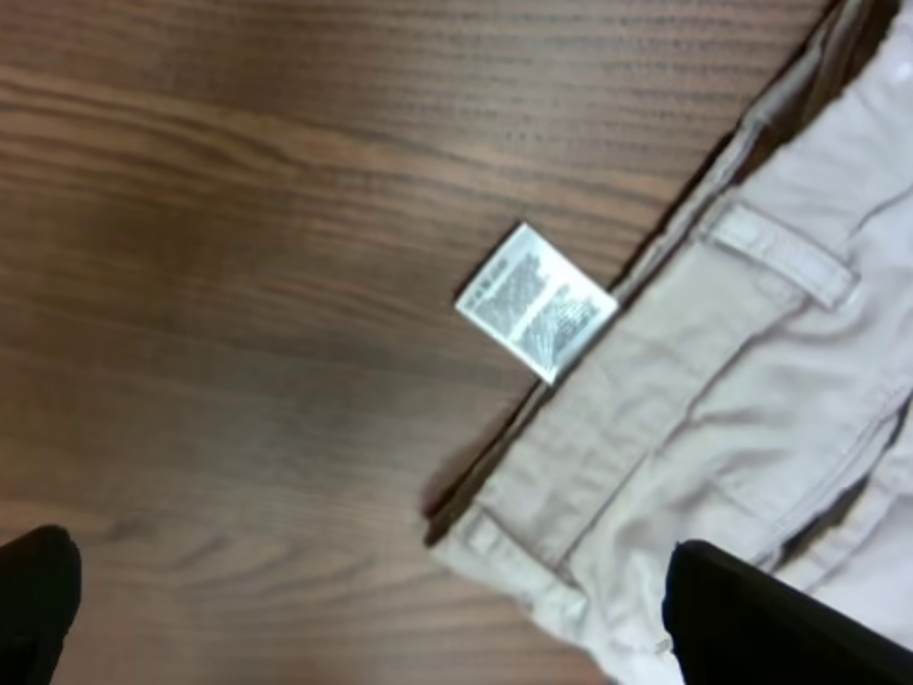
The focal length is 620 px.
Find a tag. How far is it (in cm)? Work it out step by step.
Position in the image: (531, 303)
Edge pixels: (485, 261), (583, 345)
Size in the image = √((583 - 485)² + (345 - 261)²) = 129 px
True size ≈ 4.8 cm
Depth = focal length · true size / size in the image = 620 · 4.8 / 129 = 23.1 cm
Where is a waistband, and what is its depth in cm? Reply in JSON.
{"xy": [573, 453], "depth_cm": 23.5}
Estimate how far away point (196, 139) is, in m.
0.20
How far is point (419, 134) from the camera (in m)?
0.20
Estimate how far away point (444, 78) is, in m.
0.19
